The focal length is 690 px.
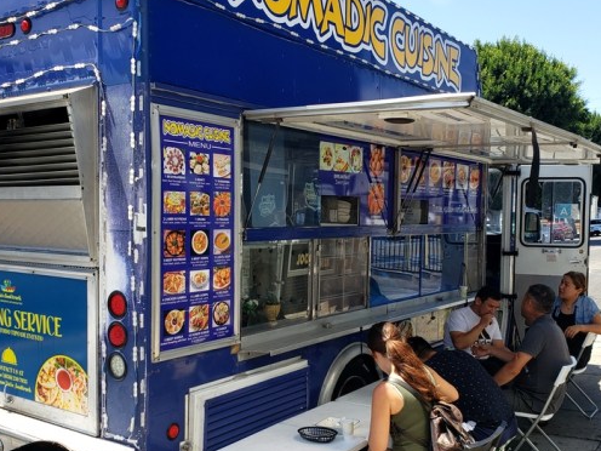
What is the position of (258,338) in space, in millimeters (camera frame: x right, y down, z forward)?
(-242, 657, 3973)

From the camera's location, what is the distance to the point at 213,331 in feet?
11.8

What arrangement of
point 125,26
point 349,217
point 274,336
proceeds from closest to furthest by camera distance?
point 125,26 < point 274,336 < point 349,217

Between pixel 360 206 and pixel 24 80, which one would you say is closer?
pixel 24 80

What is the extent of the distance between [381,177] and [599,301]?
10854 millimetres

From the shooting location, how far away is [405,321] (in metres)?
5.45

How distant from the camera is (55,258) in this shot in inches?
140

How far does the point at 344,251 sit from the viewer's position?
16.1 feet

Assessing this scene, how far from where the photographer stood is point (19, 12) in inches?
146

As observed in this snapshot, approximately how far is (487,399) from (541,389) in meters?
1.26

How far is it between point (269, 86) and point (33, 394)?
7.12 feet

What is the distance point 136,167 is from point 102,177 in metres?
0.22

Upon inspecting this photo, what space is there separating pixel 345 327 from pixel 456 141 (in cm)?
174

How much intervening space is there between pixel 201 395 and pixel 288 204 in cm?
138

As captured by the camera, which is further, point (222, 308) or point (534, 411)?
point (534, 411)

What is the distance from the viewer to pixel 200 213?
3.52 metres

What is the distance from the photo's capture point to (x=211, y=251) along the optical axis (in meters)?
3.60

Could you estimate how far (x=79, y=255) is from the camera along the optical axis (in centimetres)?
345

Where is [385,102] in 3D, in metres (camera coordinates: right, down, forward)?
(0.42, -0.61, 3.45)

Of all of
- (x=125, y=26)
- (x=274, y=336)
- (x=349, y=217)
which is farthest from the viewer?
(x=349, y=217)

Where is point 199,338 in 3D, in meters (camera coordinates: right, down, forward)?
(-0.52, 0.58, 3.51)

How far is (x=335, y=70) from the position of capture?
4662mm

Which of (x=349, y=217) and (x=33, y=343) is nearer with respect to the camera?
(x=33, y=343)
